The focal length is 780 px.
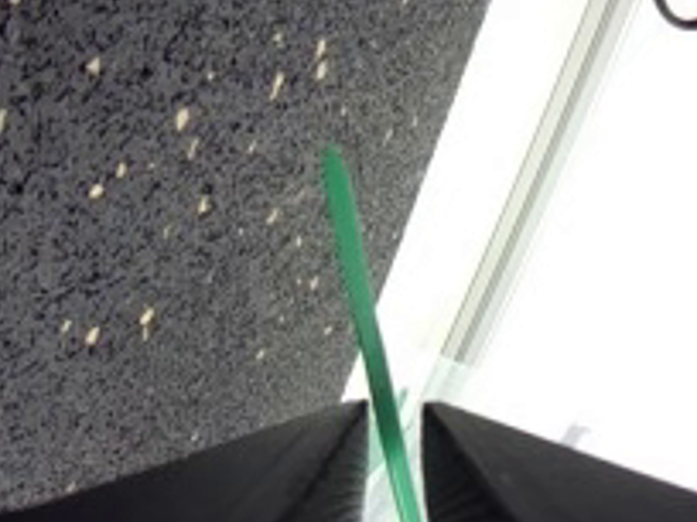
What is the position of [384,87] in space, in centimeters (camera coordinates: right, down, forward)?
(1.2, -6.2, 27.1)

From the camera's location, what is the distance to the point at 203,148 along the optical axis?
186mm

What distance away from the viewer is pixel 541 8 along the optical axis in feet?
1.571

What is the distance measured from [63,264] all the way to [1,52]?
56 millimetres

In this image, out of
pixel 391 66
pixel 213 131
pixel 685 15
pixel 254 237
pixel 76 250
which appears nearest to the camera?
pixel 76 250

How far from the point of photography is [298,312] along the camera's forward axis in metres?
0.308

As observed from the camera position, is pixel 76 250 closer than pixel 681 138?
Yes

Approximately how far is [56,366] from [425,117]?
0.207m

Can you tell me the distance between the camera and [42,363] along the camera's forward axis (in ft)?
0.548

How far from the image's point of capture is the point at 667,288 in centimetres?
72.0

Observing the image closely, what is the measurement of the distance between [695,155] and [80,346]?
2.065 ft

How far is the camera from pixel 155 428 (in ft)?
0.783

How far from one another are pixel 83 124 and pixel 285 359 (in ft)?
0.638

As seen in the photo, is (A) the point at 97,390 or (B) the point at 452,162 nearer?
(A) the point at 97,390

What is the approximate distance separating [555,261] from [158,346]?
2.006 ft

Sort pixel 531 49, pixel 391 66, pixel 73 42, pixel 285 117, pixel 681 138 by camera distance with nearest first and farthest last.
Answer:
pixel 73 42, pixel 285 117, pixel 391 66, pixel 531 49, pixel 681 138

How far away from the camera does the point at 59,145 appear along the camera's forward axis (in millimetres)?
139

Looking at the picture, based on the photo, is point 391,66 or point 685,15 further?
point 685,15

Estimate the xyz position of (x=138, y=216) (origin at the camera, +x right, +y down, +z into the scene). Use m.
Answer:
(-0.049, -0.010, 0.176)

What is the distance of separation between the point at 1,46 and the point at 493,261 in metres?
0.675

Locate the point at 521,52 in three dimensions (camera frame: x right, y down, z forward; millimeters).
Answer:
(112, -136, 486)

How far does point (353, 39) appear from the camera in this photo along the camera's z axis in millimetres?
230

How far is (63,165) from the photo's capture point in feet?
0.471
